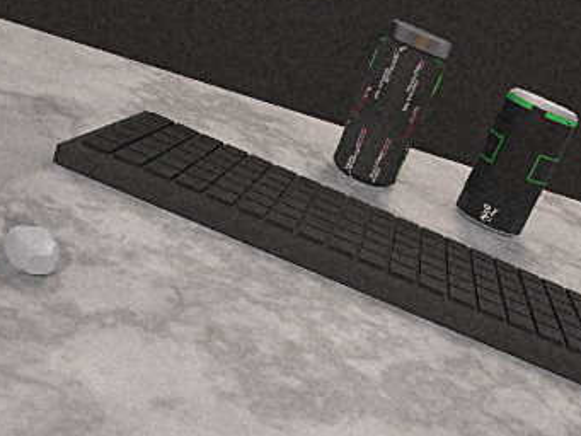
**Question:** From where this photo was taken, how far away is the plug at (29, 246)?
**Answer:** 31.0 cm.

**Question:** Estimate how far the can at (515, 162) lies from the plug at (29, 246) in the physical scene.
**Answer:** 44.0 cm.

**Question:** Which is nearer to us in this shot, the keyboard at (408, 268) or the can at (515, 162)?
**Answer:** The keyboard.

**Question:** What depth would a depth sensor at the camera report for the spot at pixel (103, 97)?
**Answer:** 58.8 cm.

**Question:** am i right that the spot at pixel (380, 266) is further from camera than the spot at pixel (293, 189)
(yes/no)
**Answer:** No.

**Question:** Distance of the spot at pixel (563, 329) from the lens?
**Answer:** 43.7 cm.

